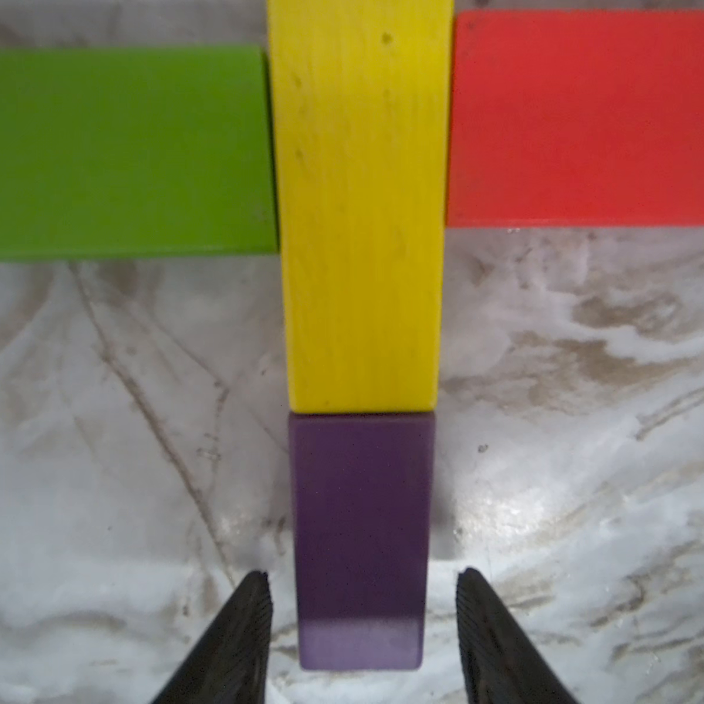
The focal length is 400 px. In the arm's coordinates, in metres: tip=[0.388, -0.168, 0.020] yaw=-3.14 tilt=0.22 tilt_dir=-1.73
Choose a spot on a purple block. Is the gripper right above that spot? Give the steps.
Purple block: pixel (362, 537)
Where the gripper would land: (365, 588)
Error right in the image ~ -0.001 m
Error up in the image ~ 0.018 m
Image right, in the arm's axes = (cos(yaw), sin(yaw)) = (cos(-3.14), sin(-3.14)) = (-1.000, -0.002)
Image up, in the arm's axes = (-sin(yaw), cos(yaw)) = (0.002, -1.000)
Move = error right * image right + error up * image up = -0.001 * (-1.000, -0.002) + 0.018 * (0.002, -1.000) = (0.001, -0.018) m
Target = tip + move = (0.388, -0.168) + (0.001, -0.018) = (0.389, -0.186) m
Distance to move = sqrt(0.001**2 + (-0.018)**2) = 0.018 m
Lined up (within 0.02 m)? 0.018 < 0.02, so yes
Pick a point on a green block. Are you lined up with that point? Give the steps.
Green block: pixel (84, 151)
Where the gripper would land: (365, 588)
Error right in the image ~ -0.045 m
Error up in the image ~ 0.088 m
Image right, in the arm's axes = (cos(yaw), sin(yaw)) = (cos(-3.14), sin(-3.14)) = (-1.000, -0.002)
Image up, in the arm's axes = (-sin(yaw), cos(yaw)) = (0.002, -1.000)
Move = error right * image right + error up * image up = -0.045 * (-1.000, -0.002) + 0.088 * (0.002, -1.000) = (0.045, -0.088) m
Target = tip + move = (0.388, -0.168) + (0.045, -0.088) = (0.433, -0.256) m
Distance to move = sqrt(0.045**2 + (-0.088)**2) = 0.099 m
Lined up (within 0.02 m)? 0.099 >= 0.02, so no
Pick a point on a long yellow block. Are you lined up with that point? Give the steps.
Long yellow block: pixel (362, 206)
Where the gripper would land: (365, 588)
Error right in the image ~ -0.001 m
Error up in the image ~ 0.080 m
Image right, in the arm's axes = (cos(yaw), sin(yaw)) = (cos(-3.14), sin(-3.14)) = (-1.000, -0.002)
Image up, in the arm's axes = (-sin(yaw), cos(yaw)) = (0.002, -1.000)
Move = error right * image right + error up * image up = -0.001 * (-1.000, -0.002) + 0.080 * (0.002, -1.000) = (0.001, -0.080) m
Target = tip + move = (0.388, -0.168) + (0.001, -0.080) = (0.389, -0.248) m
Distance to move = sqrt(0.001**2 + (-0.080)**2) = 0.080 m
Lined up (within 0.02 m)? 0.080 >= 0.02, so no
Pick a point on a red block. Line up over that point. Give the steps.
Red block: pixel (626, 115)
Where the gripper would land: (365, 588)
Error right in the image ~ 0.042 m
Error up in the image ~ 0.093 m
Image right, in the arm's axes = (cos(yaw), sin(yaw)) = (cos(-3.14), sin(-3.14)) = (-1.000, -0.002)
Image up, in the arm's axes = (-sin(yaw), cos(yaw)) = (0.002, -1.000)
Move = error right * image right + error up * image up = 0.042 * (-1.000, -0.002) + 0.093 * (0.002, -1.000) = (-0.042, -0.093) m
Target = tip + move = (0.388, -0.168) + (-0.042, -0.093) = (0.346, -0.261) m
Distance to move = sqrt((-0.042)**2 + (-0.093)**2) = 0.102 m
Lined up before moving (within 0.02 m)? 0.102 >= 0.02, so no
